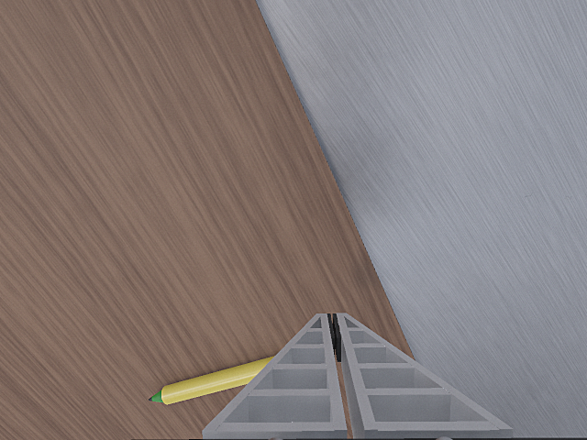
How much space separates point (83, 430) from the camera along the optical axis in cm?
24.4

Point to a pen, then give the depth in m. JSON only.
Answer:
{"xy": [210, 382], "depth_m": 0.204}

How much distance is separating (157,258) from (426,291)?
129mm

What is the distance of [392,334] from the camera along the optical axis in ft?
0.627

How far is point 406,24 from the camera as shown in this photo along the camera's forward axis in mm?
135

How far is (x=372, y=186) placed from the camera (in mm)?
162

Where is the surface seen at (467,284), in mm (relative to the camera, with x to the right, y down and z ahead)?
(81, 30, 179)

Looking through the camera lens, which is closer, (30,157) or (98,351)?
(30,157)

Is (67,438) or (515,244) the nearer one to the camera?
(515,244)

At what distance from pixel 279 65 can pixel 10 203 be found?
13.9cm

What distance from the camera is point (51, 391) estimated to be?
230 mm

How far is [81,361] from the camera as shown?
21.7 cm

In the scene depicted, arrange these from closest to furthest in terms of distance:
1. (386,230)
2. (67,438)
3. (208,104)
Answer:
(208,104) < (386,230) < (67,438)

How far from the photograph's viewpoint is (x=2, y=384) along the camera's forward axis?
23.1 cm

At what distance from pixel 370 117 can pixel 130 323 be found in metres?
0.158

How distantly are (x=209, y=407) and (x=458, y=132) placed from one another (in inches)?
7.83

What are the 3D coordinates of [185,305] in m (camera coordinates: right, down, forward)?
(-0.055, 0.043, 0.194)

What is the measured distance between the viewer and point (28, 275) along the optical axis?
0.193 meters
